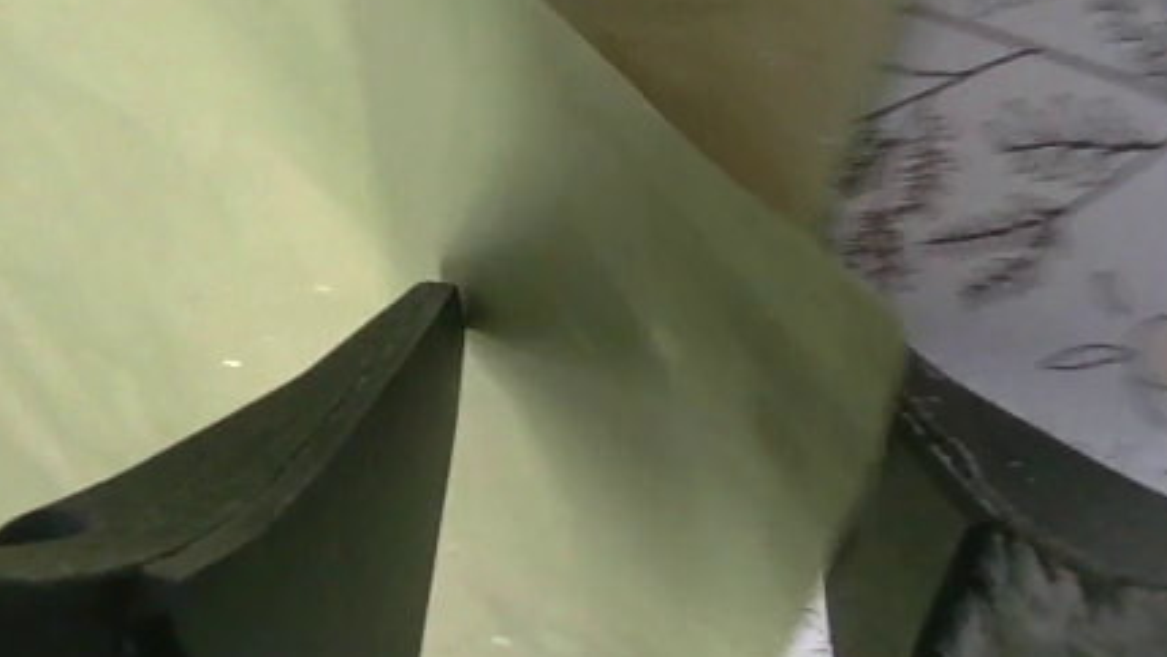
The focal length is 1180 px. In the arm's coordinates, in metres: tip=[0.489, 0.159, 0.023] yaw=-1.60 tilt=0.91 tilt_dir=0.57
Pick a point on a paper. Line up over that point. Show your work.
Paper: pixel (153, 90)
Spot straight below the gripper: (626, 309)
Gap right in the image ≈ -0.082 m
Gap up in the image ≈ 0.026 m
Image right, in the arm's axes = (cos(yaw), sin(yaw)) = (cos(-1.60), sin(-1.60)) = (-0.029, -1.000)
Image up, in the arm's axes = (-sin(yaw), cos(yaw)) = (1.000, -0.029)
Move = gap right × image right + gap up × image up = -0.082 × (-0.029, -1.000) + 0.026 × (1.000, -0.029) = (0.028, 0.081) m
Target = tip + move = (0.489, 0.159) + (0.028, 0.081) = (0.517, 0.240) m
Distance to move = √(0.028² + 0.081²) = 0.086 m
Lined up before moving (within 0.02 m)? 0.086 ≥ 0.02, so no
